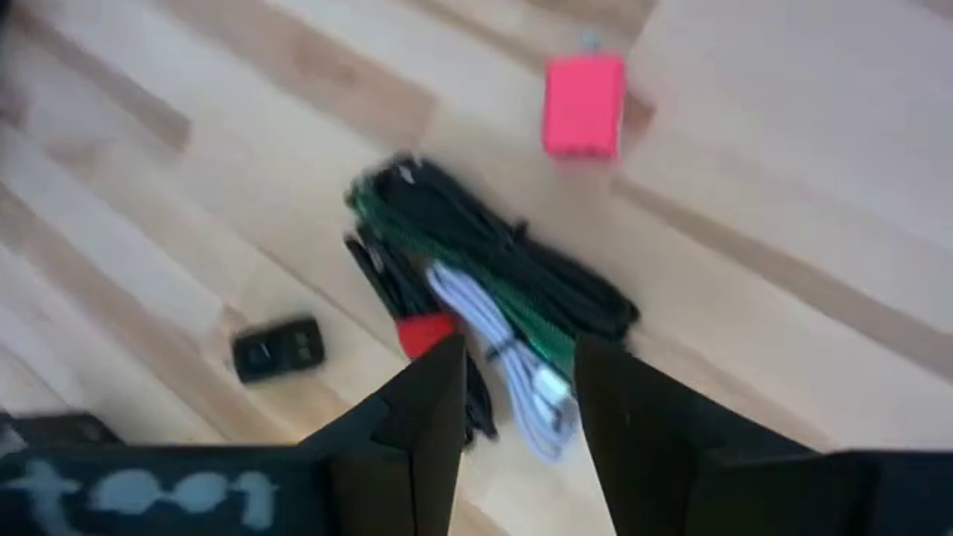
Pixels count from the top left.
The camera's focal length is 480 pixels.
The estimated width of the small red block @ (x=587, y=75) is 32 mm.
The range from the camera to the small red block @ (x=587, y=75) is 204 mm.
